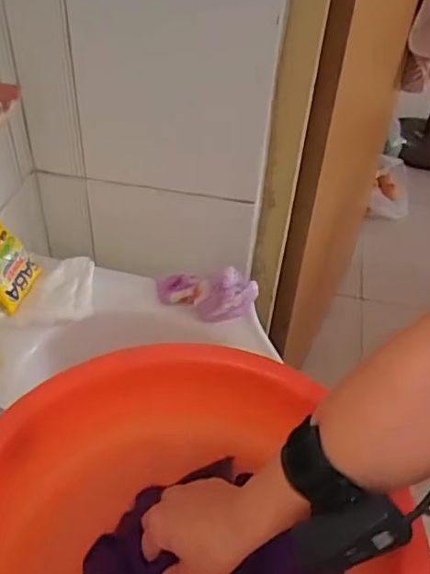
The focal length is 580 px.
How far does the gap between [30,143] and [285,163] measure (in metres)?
0.37

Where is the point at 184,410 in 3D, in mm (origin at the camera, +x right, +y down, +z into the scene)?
(-32, 128, 590)

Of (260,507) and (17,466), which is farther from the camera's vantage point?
(17,466)

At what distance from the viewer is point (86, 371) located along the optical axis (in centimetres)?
54.1

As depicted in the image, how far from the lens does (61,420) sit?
0.53 m

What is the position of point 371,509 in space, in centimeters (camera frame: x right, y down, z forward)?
(9.5, 13.6, 35.1)

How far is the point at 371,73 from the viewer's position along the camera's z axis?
5.553 ft

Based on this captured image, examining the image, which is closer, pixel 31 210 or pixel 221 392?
pixel 221 392

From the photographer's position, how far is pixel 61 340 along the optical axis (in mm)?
733

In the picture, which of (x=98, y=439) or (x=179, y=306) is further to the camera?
(x=179, y=306)

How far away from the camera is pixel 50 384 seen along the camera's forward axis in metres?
0.52

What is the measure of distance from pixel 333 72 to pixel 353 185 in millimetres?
1238

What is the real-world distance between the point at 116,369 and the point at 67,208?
41.9 cm

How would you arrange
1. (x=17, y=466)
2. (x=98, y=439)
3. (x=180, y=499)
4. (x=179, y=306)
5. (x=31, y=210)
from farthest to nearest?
(x=31, y=210) → (x=179, y=306) → (x=98, y=439) → (x=17, y=466) → (x=180, y=499)

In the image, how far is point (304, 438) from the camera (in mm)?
395

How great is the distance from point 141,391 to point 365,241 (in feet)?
4.83

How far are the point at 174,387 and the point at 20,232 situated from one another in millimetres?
479

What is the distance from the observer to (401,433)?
1.136 feet

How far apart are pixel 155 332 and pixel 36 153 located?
30.9 centimetres

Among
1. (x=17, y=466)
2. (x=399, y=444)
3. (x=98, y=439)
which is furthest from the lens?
(x=98, y=439)

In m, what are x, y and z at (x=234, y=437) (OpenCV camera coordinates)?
(0.020, 0.156, 0.591)

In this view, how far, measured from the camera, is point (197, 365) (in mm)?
570

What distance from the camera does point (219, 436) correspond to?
596mm
